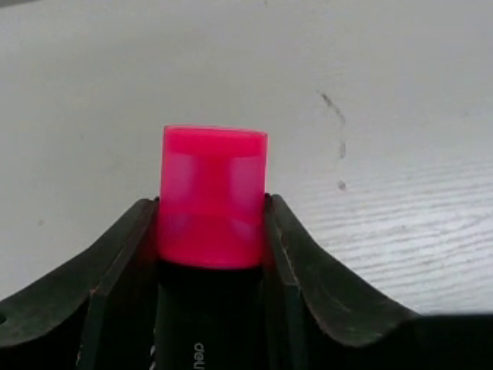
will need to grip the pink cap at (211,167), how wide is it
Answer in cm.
2.4 centimetres

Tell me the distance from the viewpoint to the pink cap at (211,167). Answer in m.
0.134 metres

